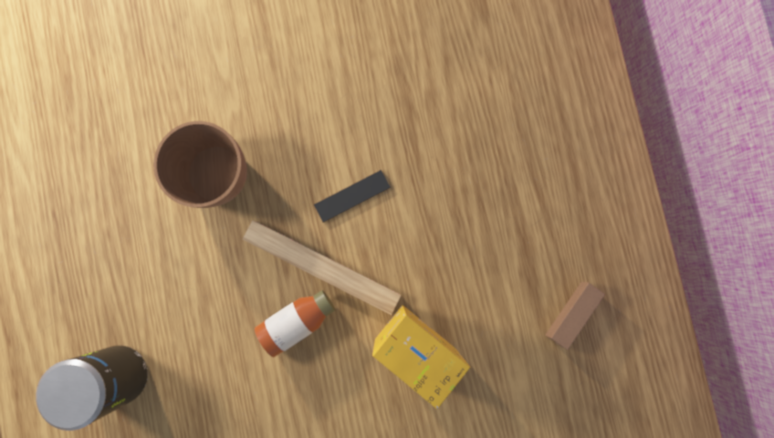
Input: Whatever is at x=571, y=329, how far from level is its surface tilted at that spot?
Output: Roughly 0°
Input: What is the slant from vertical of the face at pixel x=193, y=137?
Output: Roughly 9°
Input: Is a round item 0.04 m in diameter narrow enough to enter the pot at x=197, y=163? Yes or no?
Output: Yes
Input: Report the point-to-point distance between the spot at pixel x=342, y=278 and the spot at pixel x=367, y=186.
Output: Roughly 0.12 m
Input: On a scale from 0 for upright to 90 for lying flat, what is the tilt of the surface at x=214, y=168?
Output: Roughly 90°
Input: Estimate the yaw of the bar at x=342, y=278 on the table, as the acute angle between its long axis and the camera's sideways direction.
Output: Roughly 27°
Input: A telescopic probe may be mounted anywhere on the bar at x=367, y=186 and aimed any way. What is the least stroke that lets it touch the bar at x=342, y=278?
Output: Roughly 0.04 m
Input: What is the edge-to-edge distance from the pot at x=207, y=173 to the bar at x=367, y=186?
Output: Roughly 0.09 m
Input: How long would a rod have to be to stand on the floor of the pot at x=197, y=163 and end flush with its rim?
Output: Roughly 0.07 m
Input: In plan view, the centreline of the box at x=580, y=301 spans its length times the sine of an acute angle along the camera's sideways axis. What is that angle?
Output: Roughly 36°
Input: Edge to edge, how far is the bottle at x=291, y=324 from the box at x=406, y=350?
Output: Roughly 0.06 m
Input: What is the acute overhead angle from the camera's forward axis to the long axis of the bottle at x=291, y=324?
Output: Roughly 57°
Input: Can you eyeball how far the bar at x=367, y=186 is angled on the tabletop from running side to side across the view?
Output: Roughly 28°
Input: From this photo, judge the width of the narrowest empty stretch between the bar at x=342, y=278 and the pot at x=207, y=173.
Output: Roughly 0.04 m
